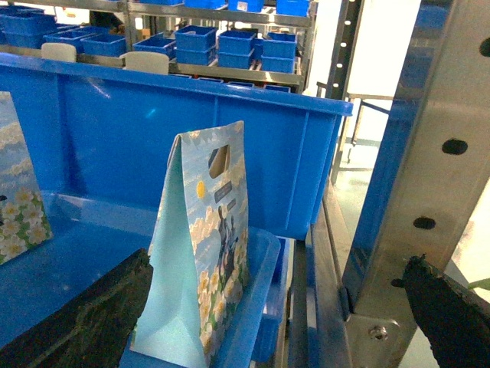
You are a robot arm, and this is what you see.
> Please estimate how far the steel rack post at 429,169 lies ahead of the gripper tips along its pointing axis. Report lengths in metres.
Approx. 0.080 metres
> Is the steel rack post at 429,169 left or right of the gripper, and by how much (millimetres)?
Right: 90 millimetres
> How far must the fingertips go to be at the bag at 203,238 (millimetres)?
Approx. 94 millimetres
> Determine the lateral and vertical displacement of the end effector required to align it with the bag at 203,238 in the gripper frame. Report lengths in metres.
Left: 0.039 metres; down: 0.048 metres
